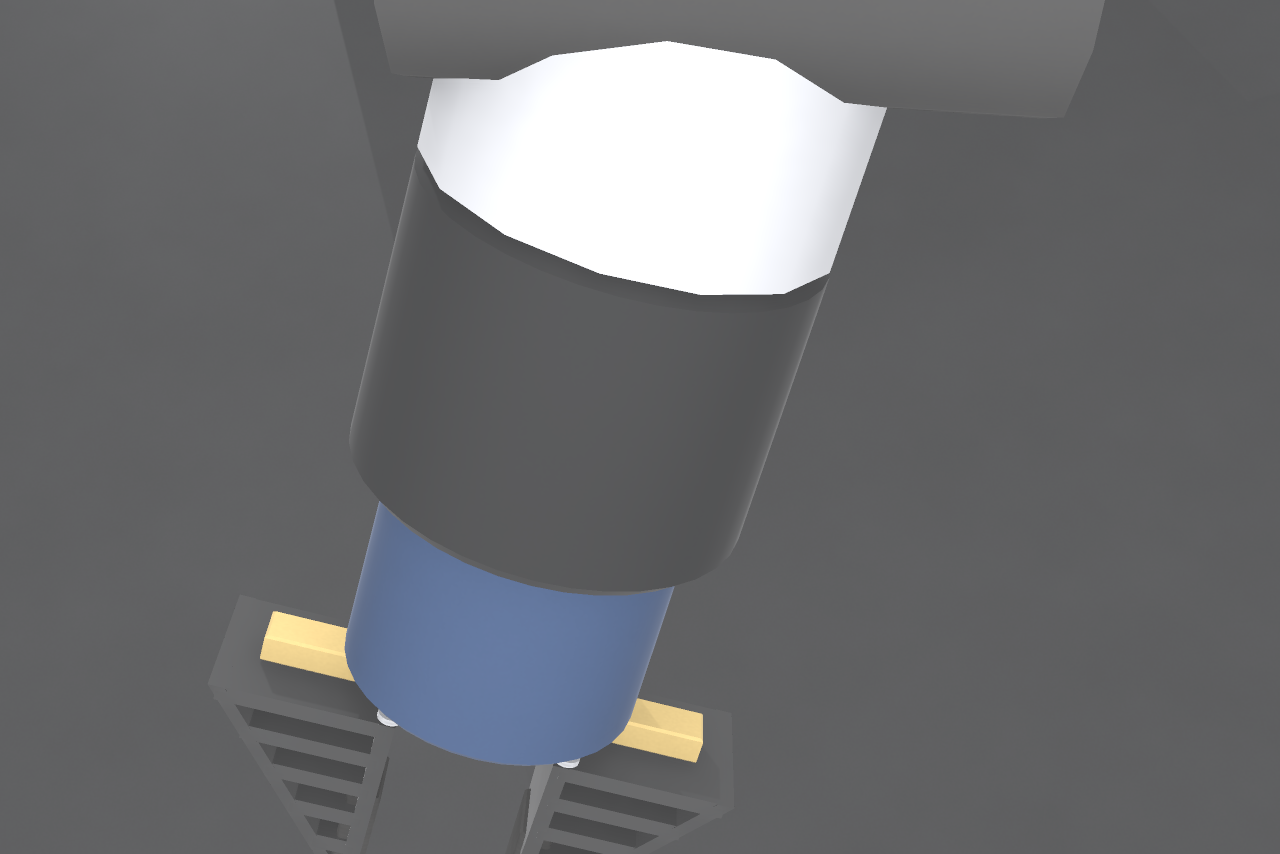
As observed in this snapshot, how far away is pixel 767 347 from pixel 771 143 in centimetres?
3.9

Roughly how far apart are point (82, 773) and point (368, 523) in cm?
12.7

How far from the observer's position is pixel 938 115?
32.16 inches

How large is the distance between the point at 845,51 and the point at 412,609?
0.431 ft

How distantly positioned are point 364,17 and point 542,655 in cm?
52.1

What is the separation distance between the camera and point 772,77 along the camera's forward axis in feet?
1.018

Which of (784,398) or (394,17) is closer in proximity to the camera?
(394,17)

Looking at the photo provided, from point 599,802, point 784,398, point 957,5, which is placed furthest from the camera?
point 599,802

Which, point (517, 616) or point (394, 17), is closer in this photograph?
point (394, 17)

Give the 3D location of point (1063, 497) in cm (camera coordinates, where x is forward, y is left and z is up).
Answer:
(73.2, -15.0, -2.5)

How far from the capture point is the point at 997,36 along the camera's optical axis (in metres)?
0.298

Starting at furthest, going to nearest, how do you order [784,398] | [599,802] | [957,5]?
1. [599,802]
2. [784,398]
3. [957,5]

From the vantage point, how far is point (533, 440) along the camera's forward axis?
0.338 metres

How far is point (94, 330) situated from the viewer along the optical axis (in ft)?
2.496

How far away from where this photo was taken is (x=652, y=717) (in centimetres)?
40.7

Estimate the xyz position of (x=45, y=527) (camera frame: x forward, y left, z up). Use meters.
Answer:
(0.720, 0.207, -0.035)

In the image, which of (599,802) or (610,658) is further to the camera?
(599,802)

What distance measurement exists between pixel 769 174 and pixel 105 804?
16.98 inches

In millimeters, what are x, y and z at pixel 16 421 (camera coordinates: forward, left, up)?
(741, 224, 2)

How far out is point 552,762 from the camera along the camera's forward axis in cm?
38.2

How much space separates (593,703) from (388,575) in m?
0.044

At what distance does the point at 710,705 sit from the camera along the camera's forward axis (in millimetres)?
691

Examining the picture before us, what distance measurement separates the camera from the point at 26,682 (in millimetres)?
691
